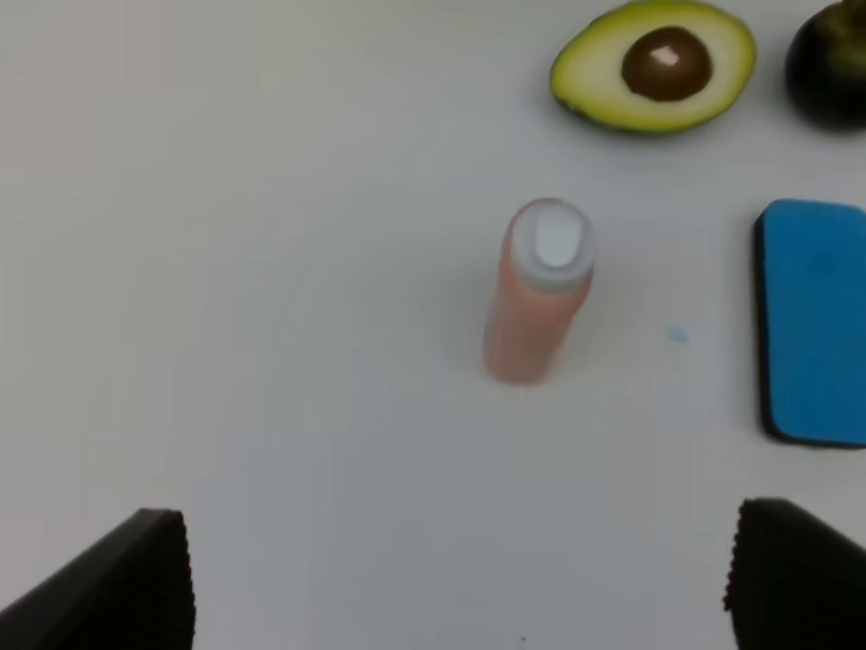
Could you work out the full three-part move from my fingertips to the mangosteen in centimetres? Answer: right 18.0 cm, up 4.0 cm and forward 29.7 cm
fingertips to the blue eraser, forward component along the approach axis only in centimetres? Answer: 24.2 cm
In this wrist-cam shot, is the blue eraser on the left or the right side of the fingers? Answer: right
